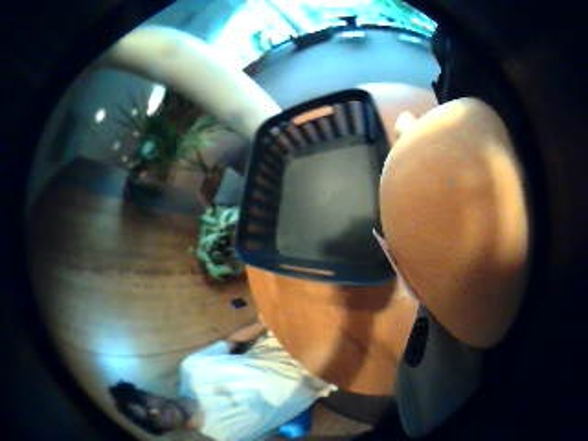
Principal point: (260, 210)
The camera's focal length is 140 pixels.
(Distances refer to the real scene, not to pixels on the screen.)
Can you estimate how far point <362, 309> is from point <340, 307>? No need to be exact.
My estimate is 49mm.
From where the camera stands, is point <362, 309> or point <375, 221> closer?
Point <362, 309>.
Could you estimate how far point <289, 320> is from the camera? No need to be exact.
It's 305mm away.
Estimate depth: point <219, 261>. No need to be exact.
Roughly 1173mm.
From the camera's point of view, which is nearer: point <250, 184> or point <340, 307>?
I'd say point <340, 307>.
What's the z-distance of point <331, 168> from the camera? No need to be exact.
Approximately 376mm.
What distance separates point <219, 261> from point <375, 221>? No need to be exact.
1177mm
